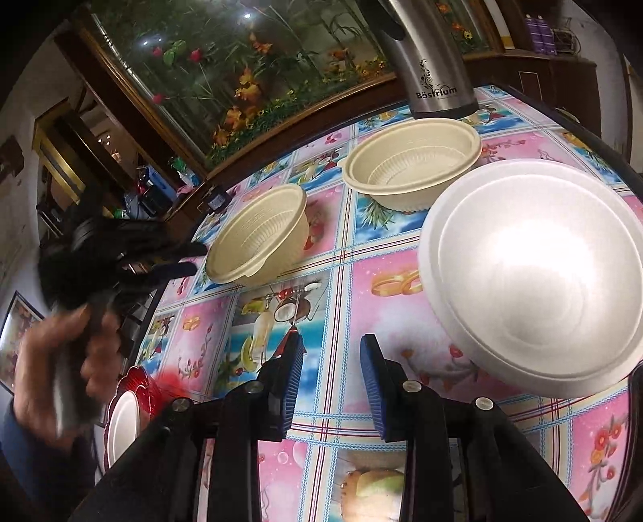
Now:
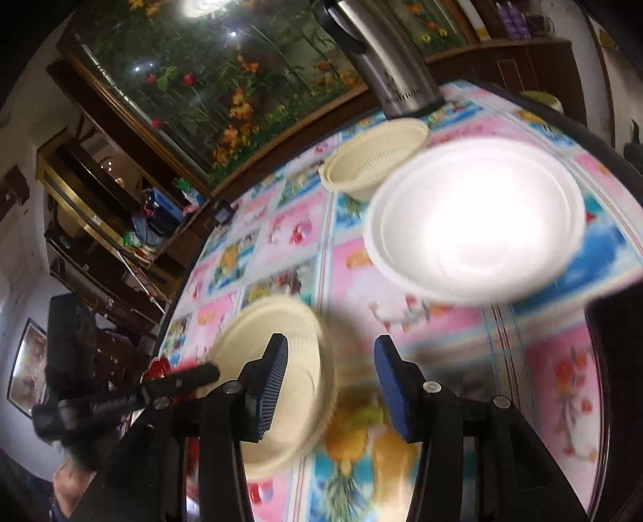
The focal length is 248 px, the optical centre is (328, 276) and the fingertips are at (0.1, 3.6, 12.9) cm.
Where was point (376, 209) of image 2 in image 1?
[435, 221]
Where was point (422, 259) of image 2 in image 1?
[476, 296]
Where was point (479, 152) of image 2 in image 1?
[549, 177]
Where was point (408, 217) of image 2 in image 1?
[468, 239]
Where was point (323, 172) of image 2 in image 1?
[345, 167]
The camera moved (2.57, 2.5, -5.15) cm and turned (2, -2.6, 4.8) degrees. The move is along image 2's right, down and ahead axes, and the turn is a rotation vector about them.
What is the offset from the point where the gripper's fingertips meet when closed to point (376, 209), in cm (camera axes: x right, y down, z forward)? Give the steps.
Match in image 1: (435, 221)
Lens distortion: small
With the camera's turn undone = (435, 221) rotated by (-2, 2.6, -4.8) degrees = (443, 220)
Disparity in x = 443 − 376 = 67 px
Pixels from centre = 443 − 328 = 115 px
Depth = (focal length × move right − pixels from centre × move ahead) ÷ disparity = (248 × 2.57 − 115 × (-5.15)) ÷ 67 = (637.36 − (-592.25)) ÷ 67 = 1229.61 ÷ 67 = 18.4 cm
Right of the camera ≈ 3.7 cm
Down from the camera ≈ -5.2 cm
From the fingertips = (right, down, depth) − fingertips = (3.7, -5.2, 18.4) − (0.1, 3.6, 12.9) = (3.6, -8.8, 5.5) cm
Between the fingers? no
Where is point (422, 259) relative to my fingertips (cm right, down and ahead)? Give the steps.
Match in image 1: (476, 296)
Lens distortion: too large to triangulate
Depth ≈ 18.4 cm
Right of the camera ≈ 7.4 cm
Down from the camera ≈ -1.3 cm
From the fingertips = (right, down, depth) − fingertips = (7.4, -1.3, 18.4) − (0.1, 3.6, 12.9) = (7.3, -4.9, 5.5) cm
Between the fingers? no
